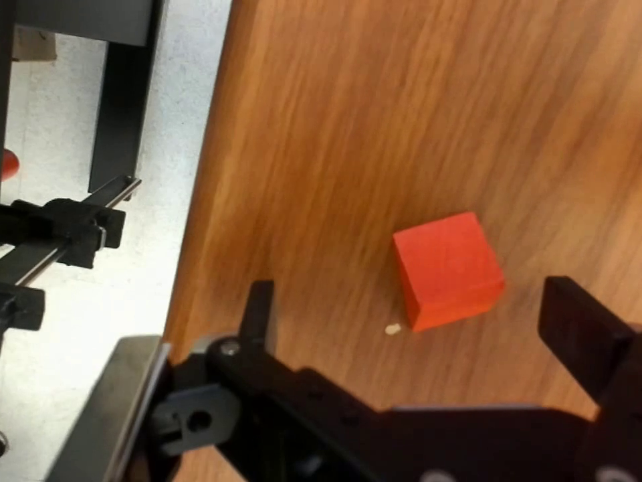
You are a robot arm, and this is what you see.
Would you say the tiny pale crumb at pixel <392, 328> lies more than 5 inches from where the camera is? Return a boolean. true
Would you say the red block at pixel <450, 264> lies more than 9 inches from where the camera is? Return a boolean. false
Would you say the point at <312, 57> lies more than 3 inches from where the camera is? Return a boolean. true
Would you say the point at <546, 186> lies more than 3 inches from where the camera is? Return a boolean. true
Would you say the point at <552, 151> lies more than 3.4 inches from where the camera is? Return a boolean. true
